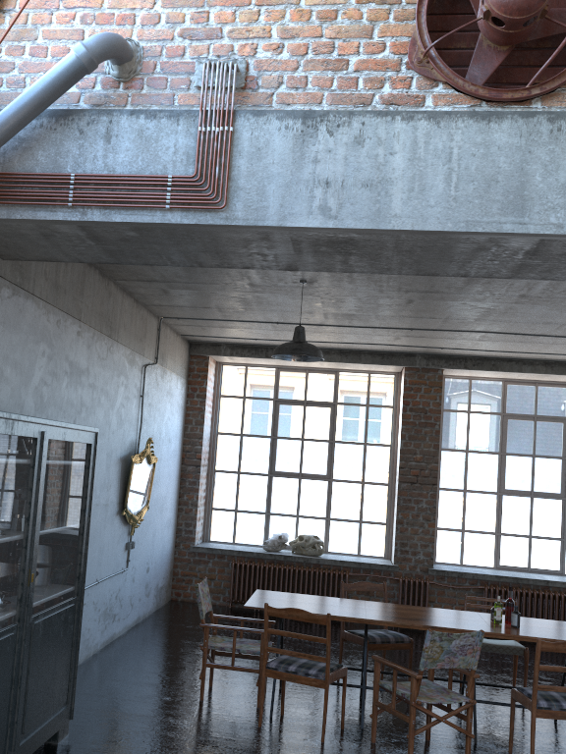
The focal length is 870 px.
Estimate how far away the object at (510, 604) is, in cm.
761.7
